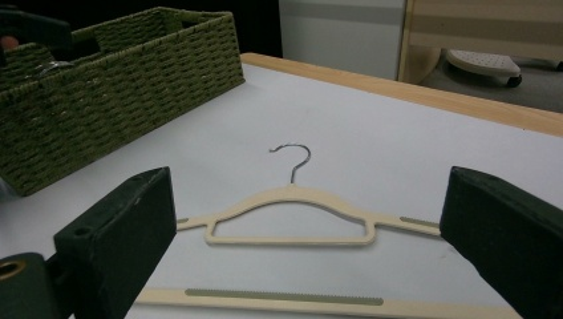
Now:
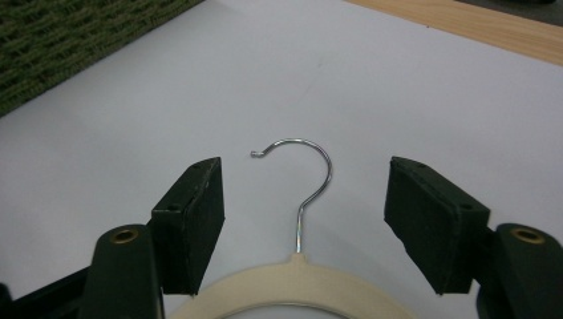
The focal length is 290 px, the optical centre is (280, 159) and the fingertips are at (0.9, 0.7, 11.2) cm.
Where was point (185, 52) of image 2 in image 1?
[231, 109]
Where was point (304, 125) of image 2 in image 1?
[298, 138]
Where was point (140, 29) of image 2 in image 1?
[205, 98]
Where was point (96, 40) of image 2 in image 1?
[183, 103]
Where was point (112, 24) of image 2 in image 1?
[192, 95]
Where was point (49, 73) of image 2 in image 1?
[158, 119]
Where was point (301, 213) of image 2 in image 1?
[293, 170]
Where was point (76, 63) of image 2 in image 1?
[171, 115]
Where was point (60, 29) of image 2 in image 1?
[168, 97]
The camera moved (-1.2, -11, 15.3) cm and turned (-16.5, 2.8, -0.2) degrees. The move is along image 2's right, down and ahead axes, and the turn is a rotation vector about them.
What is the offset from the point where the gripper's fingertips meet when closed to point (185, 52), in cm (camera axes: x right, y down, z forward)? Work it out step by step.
Same point in image 1: (231, 109)
Lens distortion: small
Corrected for the turn = (231, 109) rotated by (16.5, -2.8, 0.2) degrees = (211, 14)
Disparity in y = 14 - 52 = -38 px
Pixels from centre = 14 - 159 = -145 px
Depth = (focal length * move down - pixels from centre * move ahead) / disparity = (290 * (-11) - (-145) * 15.3) / (-38) = (-3190 - (-2218.5)) / (-38) = -971.5 / (-38) = 25.6 cm
Right of the camera = (x - centre x) * depth / focal length = (185 - 280) * 25.6 / 290 = -8.4 cm
Down from the camera = (y - centre y) * depth / focal length = (52 - 159) * 25.6 / 290 = -9.4 cm
Offset = (right, down, depth) - fingertips = (-8.4, -9.4, 25.6) - (0.9, 0.7, 11.2) = (-9.3, -10.1, 14.4) cm
If I closed now, would that point be between the fingertips? no
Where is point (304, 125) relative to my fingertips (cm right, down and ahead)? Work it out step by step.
Same point in image 1: (298, 138)
Lens distortion: small
Corrected for the turn = (298, 138) rotated by (16.5, -2.8, 0.2) degrees = (285, 50)
Disparity in y = 50 - 125 = -75 px
Pixels from centre = 50 - 159 = -109 px
Depth = (focal length * move down - pixels from centre * move ahead) / disparity = (290 * (-11) - (-109) * 15.3) / (-75) = (-3190 - (-1667.7)) / (-75) = -1522.3 / (-75) = 20.3 cm
Right of the camera = (x - centre x) * depth / focal length = (304 - 280) * 20.3 / 290 = 1.7 cm
Down from the camera = (y - centre y) * depth / focal length = (125 - 159) * 20.3 / 290 = -2.4 cm
Offset = (right, down, depth) - fingertips = (1.7, -2.4, 20.3) - (0.9, 0.7, 11.2) = (0.8, -3.1, 9.1) cm
If I closed now, would that point be between the fingertips? no
